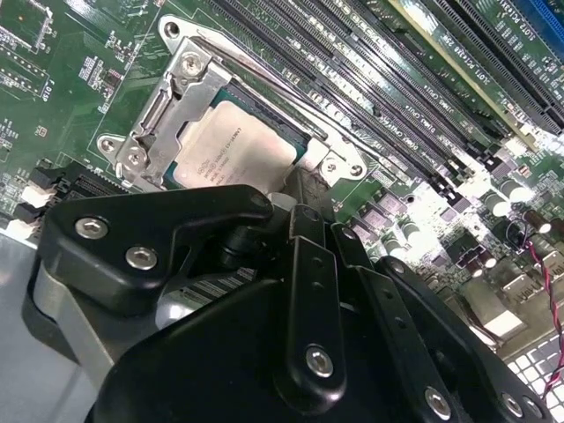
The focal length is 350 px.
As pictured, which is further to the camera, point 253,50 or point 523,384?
point 253,50

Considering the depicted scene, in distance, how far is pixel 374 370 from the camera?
75 millimetres

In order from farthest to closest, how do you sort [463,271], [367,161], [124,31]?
[463,271] > [367,161] > [124,31]

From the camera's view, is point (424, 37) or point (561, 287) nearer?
point (424, 37)

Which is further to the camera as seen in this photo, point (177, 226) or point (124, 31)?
point (124, 31)

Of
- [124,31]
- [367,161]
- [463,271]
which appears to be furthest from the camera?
[463,271]

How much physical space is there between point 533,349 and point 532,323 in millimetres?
12

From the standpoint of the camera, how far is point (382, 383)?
2.84 inches

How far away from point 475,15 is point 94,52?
142 mm

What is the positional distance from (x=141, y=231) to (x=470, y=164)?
0.442 ft

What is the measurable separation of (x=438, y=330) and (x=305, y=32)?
111 millimetres

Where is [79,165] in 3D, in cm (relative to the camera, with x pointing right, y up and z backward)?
(-9.0, 2.0, -15.5)

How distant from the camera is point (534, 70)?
0.14 meters

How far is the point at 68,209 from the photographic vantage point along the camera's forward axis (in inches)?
2.83

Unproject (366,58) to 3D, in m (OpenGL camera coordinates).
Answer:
(0.033, 0.059, -0.135)

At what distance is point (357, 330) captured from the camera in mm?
85

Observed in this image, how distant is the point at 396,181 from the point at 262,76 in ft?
0.26

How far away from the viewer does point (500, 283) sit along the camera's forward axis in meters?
0.18

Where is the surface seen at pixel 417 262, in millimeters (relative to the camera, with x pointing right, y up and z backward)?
(74, -28, -189)

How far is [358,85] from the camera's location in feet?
0.46

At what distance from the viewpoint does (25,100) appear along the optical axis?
5.56 inches

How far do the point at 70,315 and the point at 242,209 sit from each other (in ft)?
0.17

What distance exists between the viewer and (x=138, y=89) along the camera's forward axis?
0.460ft
